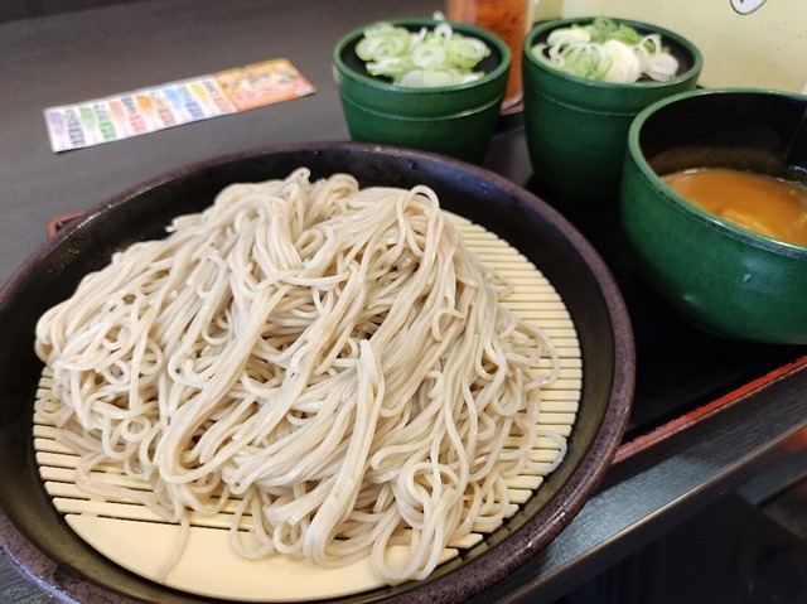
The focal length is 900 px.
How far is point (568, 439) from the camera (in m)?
0.34
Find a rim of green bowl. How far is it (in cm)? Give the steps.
Position in the image: (431, 25)
Opposite edges: (332, 59), (511, 54)
Span in pixels = √((511 − 332)² + (59 − 54)²) = 179 px
Actual span ≈ 9.1 cm
Distance = focal length × actual span / span in pixels = 900 × 9.1 / 179 = 45.8 cm
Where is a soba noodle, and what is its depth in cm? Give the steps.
Position in the image: (304, 373)
Opposite edges: (35, 343), (539, 404)
Span in pixels = √((539 − 35)² + (404 − 343)²) = 508 px
Actual span ≈ 19.4 cm
Distance = focal length × actual span / span in pixels = 900 × 19.4 / 508 = 34.4 cm
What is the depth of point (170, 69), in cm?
62.4
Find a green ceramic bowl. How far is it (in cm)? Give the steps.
Position in the image: (696, 236)
Opposite edges: (691, 92), (739, 337)
Span in pixels = √((739 − 691)² + (337 − 92)²) = 250 px
Actual span ≈ 10.2 cm
Distance = focal length × actual span / span in pixels = 900 × 10.2 / 250 = 36.7 cm
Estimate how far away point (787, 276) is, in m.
0.34
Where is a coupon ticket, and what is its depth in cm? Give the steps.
Position in the image: (173, 104)
Opposite edges: (49, 131), (301, 76)
Span in pixels = √((301 − 49)² + (131 − 76)²) = 258 px
Actual span ≈ 16.5 cm
Distance = focal length × actual span / span in pixels = 900 × 16.5 / 258 = 57.6 cm
